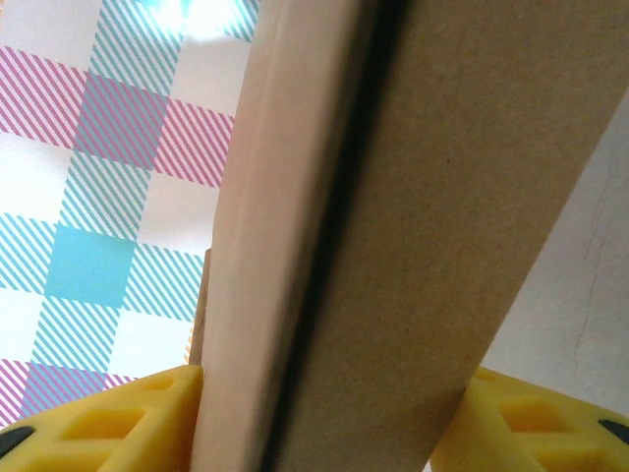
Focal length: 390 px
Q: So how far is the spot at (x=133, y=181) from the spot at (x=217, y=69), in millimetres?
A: 165 mm
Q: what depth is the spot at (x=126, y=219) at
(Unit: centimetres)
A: 45.9 cm
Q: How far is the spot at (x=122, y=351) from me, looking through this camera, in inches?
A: 19.1 in
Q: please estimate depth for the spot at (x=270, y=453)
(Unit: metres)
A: 0.069 m
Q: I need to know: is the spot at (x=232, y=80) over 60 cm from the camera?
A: no
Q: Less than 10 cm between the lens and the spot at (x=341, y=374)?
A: yes
